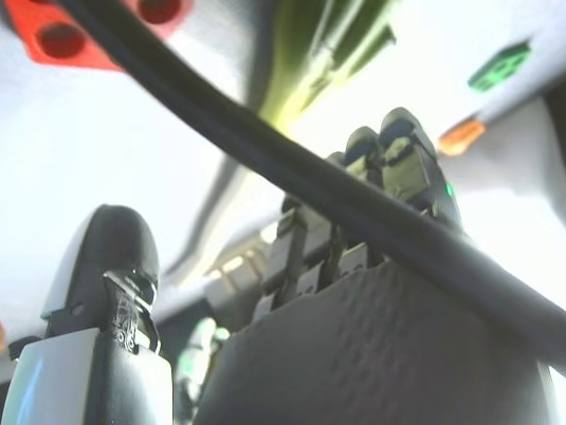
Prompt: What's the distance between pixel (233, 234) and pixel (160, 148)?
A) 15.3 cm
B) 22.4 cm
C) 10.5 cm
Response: B

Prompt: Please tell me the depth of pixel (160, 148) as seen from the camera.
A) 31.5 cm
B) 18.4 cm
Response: B

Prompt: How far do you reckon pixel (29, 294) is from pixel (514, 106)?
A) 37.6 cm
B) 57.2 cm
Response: B

